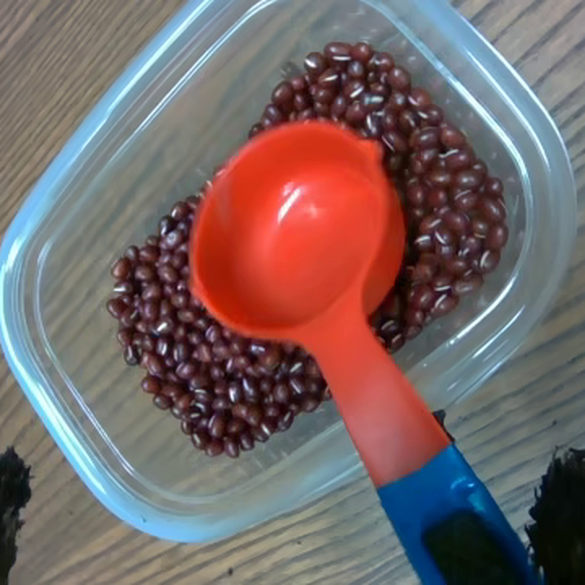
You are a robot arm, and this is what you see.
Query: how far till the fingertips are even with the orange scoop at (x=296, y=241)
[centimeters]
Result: 9.2 centimeters forward.
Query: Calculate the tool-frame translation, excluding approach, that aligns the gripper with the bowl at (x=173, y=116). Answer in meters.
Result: Move the gripper 0.033 meters to the left and 0.054 meters up.
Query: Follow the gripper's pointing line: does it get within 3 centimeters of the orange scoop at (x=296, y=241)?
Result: Yes.
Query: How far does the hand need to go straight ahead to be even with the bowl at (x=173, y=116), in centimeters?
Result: Approximately 8.5 centimeters.
